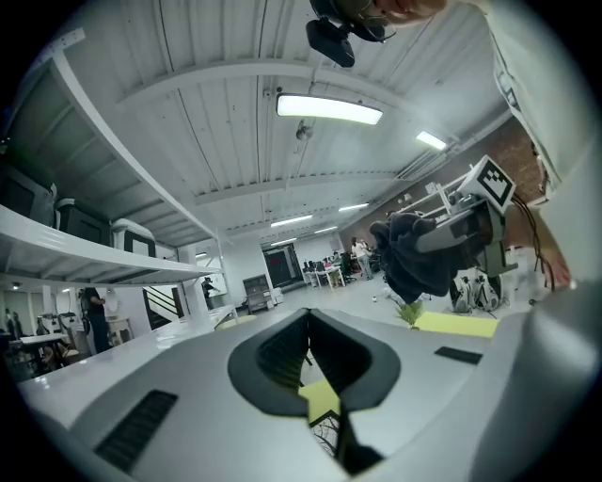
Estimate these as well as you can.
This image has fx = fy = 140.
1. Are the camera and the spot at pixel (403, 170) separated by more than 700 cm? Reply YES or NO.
NO
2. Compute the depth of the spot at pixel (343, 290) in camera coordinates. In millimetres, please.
4361 mm
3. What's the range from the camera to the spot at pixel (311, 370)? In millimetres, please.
1356 mm
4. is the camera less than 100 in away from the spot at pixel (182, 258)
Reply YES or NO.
YES
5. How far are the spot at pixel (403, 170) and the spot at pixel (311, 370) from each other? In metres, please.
4.884 m
